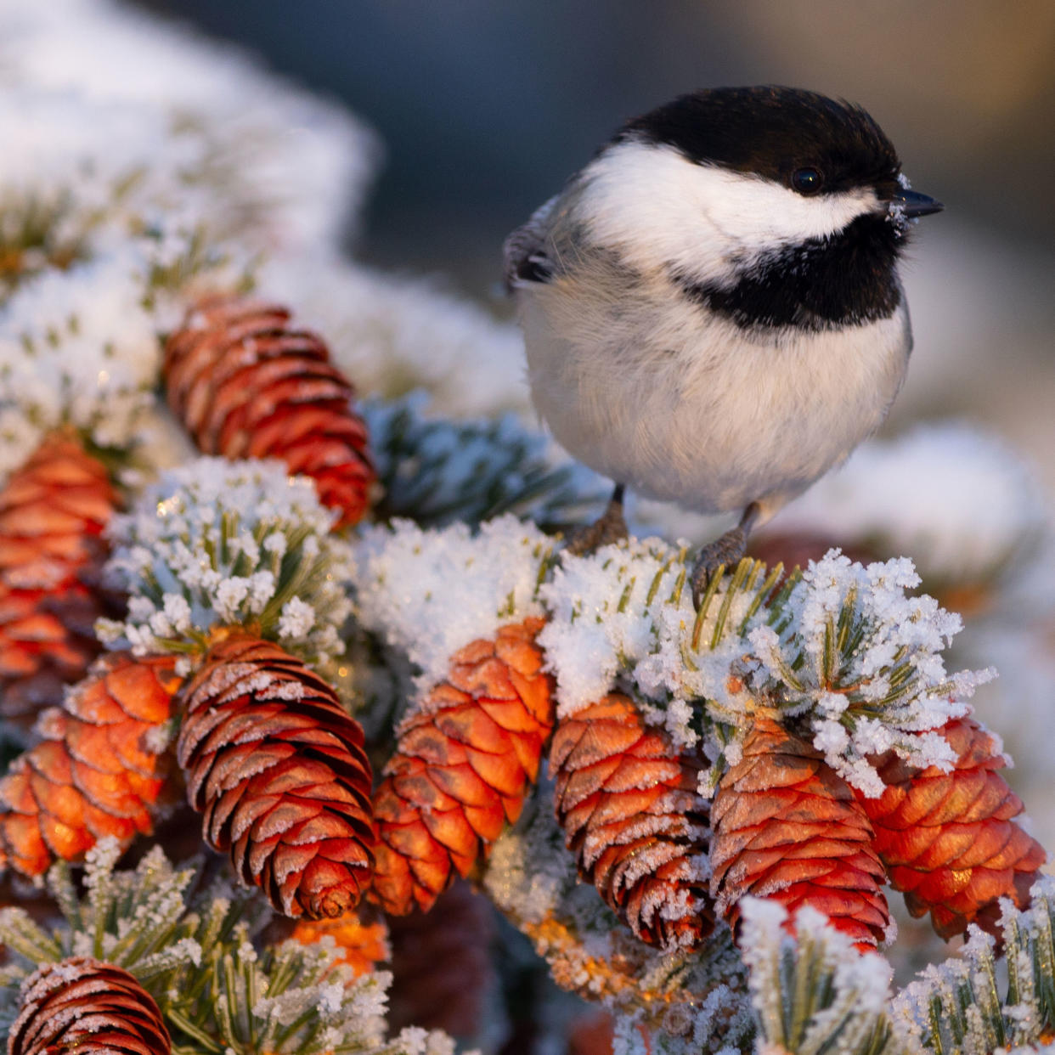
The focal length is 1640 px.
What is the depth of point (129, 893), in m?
0.20
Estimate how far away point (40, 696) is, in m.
0.22
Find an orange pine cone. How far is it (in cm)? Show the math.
Location: (460, 767)
Endpoints: (388, 911), (536, 619)
Size in pixels = √((536 - 388)² + (911 - 619)²) = 327 px
True size ≈ 3.9 cm
Distance from the camera = focal length · true size / size in pixels = 1640 · 3.9 / 327 = 19.6 cm
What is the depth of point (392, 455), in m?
0.26
